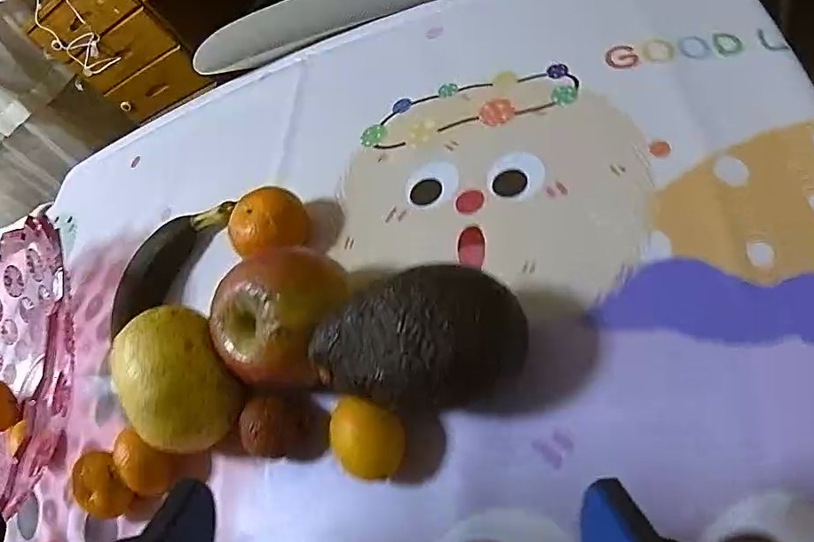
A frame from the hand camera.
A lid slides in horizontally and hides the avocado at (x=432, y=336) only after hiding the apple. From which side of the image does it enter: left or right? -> left
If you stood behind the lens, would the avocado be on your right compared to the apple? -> yes
